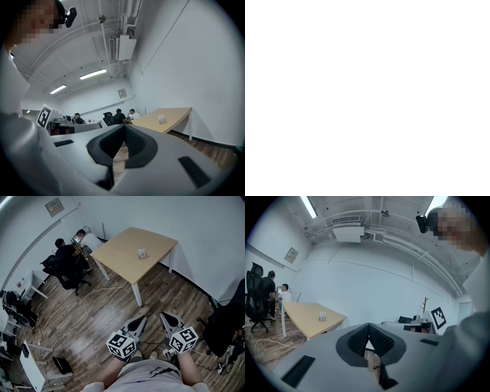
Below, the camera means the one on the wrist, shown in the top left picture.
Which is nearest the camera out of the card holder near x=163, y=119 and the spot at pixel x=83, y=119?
card holder near x=163, y=119
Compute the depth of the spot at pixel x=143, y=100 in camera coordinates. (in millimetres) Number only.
2598
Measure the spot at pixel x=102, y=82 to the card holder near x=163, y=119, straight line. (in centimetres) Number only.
388.6
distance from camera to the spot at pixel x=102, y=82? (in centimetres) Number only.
376.6
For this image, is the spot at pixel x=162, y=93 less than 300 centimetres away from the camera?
yes
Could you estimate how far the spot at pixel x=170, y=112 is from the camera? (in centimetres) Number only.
98.4
